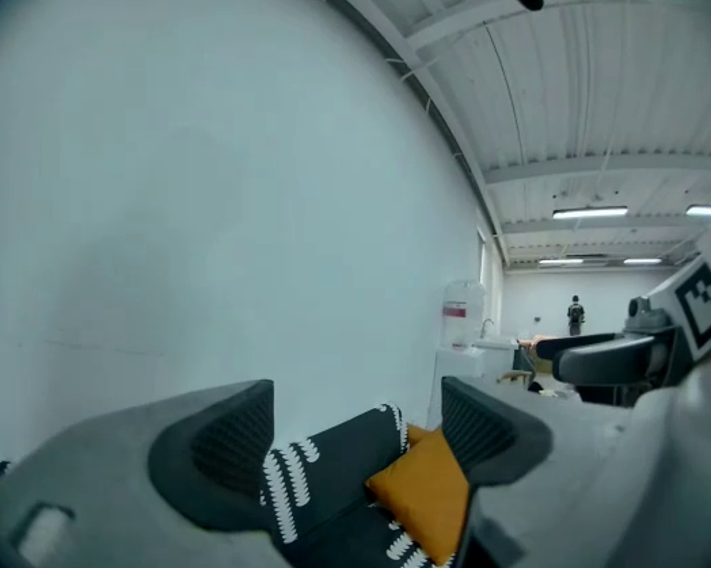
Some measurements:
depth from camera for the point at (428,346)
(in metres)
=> 1.183 metres
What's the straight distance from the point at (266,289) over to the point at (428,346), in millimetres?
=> 1026 millimetres
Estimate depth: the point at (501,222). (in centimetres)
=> 340.4 centimetres
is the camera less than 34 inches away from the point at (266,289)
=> yes
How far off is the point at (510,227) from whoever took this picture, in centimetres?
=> 332.9 centimetres
